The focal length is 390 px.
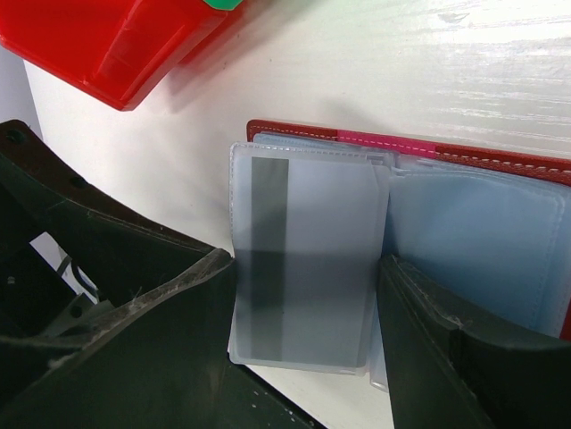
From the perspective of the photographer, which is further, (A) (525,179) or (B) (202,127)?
(B) (202,127)

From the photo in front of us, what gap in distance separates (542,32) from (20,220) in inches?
8.31

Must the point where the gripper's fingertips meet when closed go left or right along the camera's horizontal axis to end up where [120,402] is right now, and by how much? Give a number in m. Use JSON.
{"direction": "left", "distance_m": 0.035}

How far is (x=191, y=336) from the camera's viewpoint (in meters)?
0.090

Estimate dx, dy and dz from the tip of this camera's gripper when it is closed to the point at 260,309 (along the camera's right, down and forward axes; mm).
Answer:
(-18, 20, 3)

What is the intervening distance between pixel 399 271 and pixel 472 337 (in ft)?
0.177

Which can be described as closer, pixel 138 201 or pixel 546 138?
pixel 546 138

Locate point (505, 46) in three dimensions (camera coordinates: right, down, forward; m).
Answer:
(0.061, -0.046, 0.101)

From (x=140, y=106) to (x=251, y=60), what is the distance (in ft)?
0.455

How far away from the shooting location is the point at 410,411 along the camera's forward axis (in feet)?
0.309

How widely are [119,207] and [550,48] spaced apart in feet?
0.551

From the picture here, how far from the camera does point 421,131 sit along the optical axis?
4.98 inches

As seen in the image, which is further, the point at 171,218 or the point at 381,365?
the point at 171,218

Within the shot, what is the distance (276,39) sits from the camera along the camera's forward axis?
167 mm

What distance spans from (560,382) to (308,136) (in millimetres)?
137

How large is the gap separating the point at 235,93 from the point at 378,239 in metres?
0.111

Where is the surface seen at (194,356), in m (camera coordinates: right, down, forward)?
(-0.021, 0.033, 0.092)

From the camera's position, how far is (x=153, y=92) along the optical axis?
26.8cm

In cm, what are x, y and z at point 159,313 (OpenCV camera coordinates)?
(-2.7, 2.1, 8.4)

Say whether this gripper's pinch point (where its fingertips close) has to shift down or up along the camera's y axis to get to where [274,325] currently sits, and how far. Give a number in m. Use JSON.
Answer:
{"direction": "down", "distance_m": 0.027}

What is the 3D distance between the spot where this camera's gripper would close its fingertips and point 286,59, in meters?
0.086

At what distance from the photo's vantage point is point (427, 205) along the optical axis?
124 mm

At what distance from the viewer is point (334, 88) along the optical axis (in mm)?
150

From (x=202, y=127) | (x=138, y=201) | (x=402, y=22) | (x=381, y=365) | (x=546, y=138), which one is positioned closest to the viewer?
(x=546, y=138)

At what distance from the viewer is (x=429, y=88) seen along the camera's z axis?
0.121 metres

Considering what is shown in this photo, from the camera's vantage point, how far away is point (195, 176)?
0.827ft

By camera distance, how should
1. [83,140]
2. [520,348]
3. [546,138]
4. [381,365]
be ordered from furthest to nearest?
[83,140], [381,365], [546,138], [520,348]
